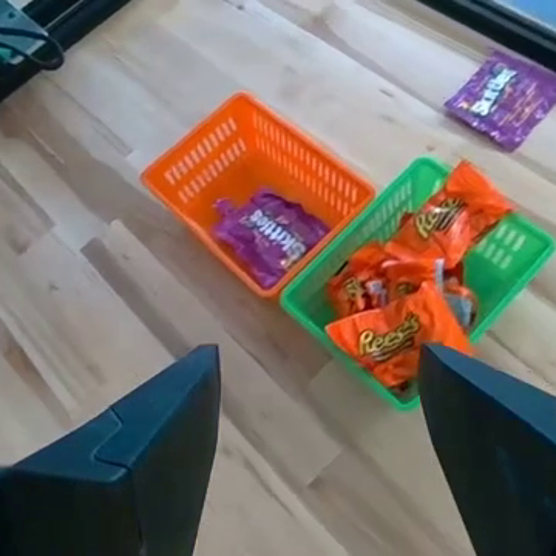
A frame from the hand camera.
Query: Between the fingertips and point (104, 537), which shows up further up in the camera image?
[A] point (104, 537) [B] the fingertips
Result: [B] the fingertips
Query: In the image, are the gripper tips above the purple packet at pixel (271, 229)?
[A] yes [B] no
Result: [B] no
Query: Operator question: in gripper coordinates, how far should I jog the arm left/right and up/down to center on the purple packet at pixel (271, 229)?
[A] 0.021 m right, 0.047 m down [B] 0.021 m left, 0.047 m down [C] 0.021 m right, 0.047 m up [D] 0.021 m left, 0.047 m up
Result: [B] 0.021 m left, 0.047 m down
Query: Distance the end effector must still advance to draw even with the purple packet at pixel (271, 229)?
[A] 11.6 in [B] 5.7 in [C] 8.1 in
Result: [A] 11.6 in
